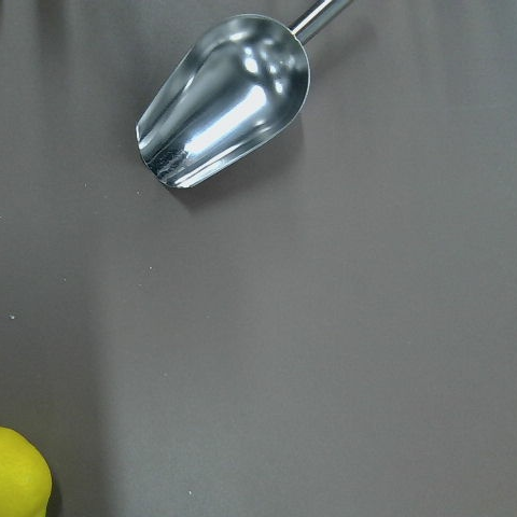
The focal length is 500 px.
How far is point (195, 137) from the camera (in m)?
0.392
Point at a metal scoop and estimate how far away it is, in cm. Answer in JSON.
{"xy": [224, 97], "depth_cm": 39.0}
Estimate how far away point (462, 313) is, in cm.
39.9
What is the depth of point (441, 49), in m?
0.417
